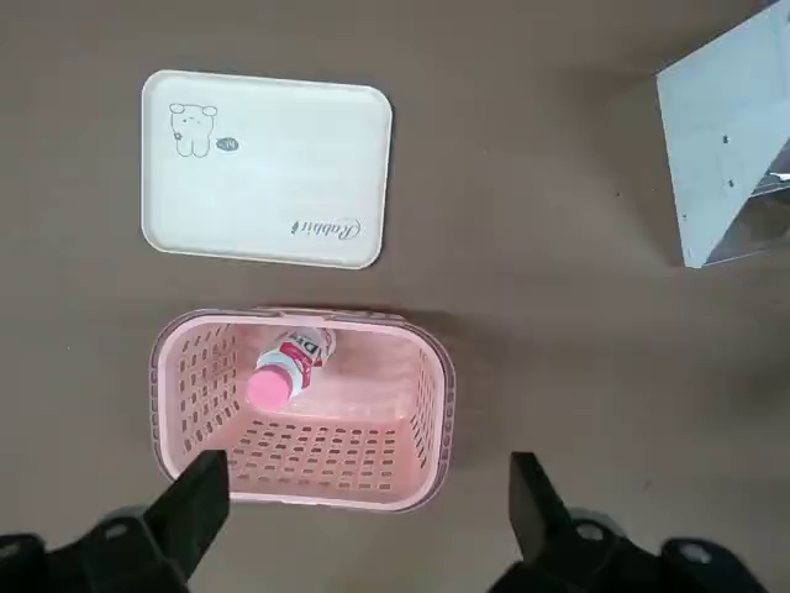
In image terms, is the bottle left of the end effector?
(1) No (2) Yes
2
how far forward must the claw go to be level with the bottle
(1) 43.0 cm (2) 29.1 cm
2
